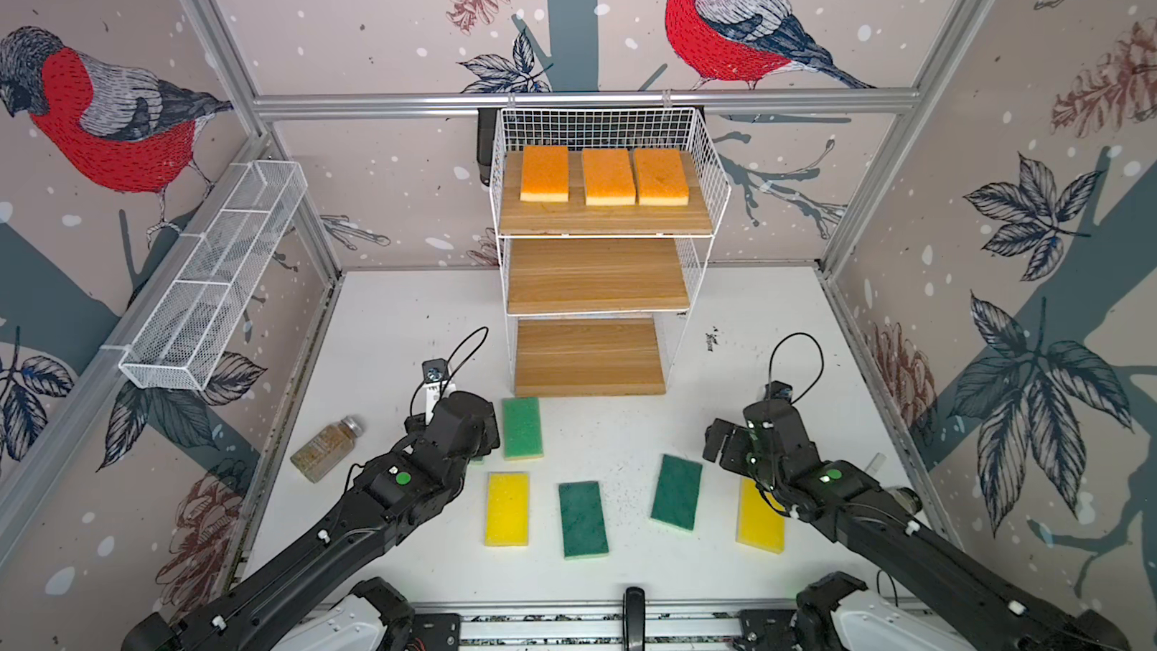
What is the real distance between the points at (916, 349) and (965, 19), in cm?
55.5
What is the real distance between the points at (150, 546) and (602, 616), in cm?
65.0
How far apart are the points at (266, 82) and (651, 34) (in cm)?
68.5
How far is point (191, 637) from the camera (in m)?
0.413
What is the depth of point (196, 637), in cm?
41.2
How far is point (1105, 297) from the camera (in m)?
0.615
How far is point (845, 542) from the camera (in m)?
0.567
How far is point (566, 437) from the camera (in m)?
0.956
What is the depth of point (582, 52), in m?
0.916
